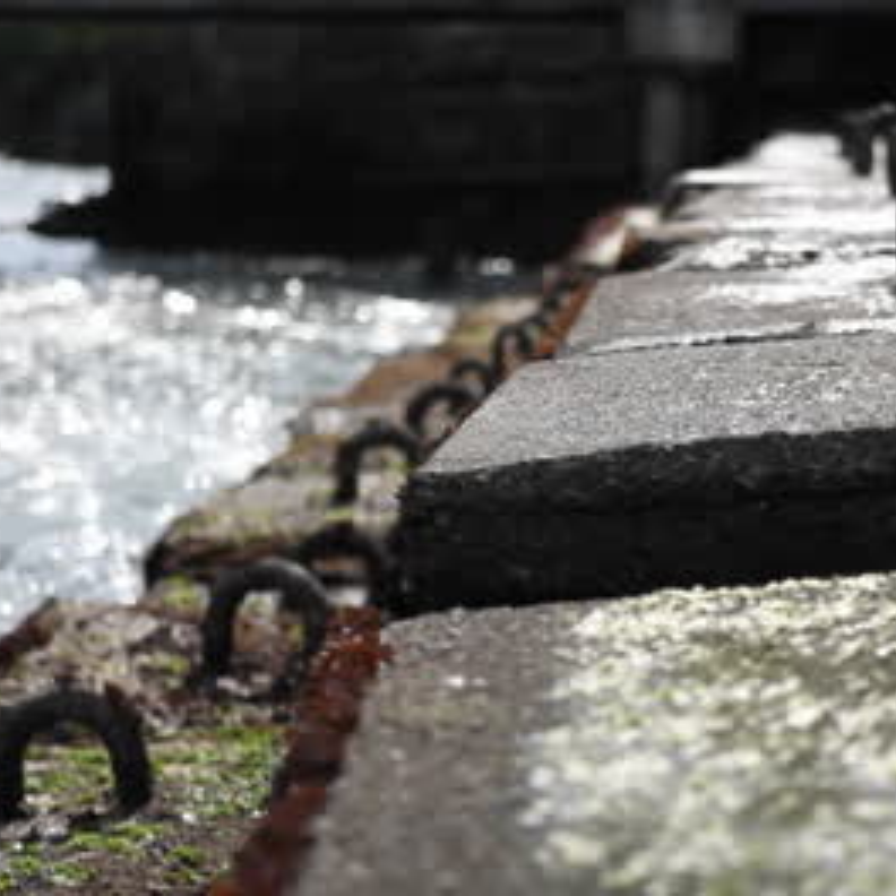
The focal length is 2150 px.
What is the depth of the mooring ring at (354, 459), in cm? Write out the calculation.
Edge pixels: (330, 498), (422, 445)
True size ≈ 28.9 cm
Apparent size = √((422 - 330)² + (498 - 445)²) = 106 px
Depth = focal length · true size / apparent size = 2150 · 28.9 / 106 = 586.2 cm
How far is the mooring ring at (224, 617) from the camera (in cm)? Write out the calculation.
Edge pixels: (203, 617), (332, 617)
True size ≈ 23.8 cm
Apparent size = 332 - 203 = 129 px
Depth = focal length · true size / apparent size = 2150 · 23.8 / 129 = 396.7 cm
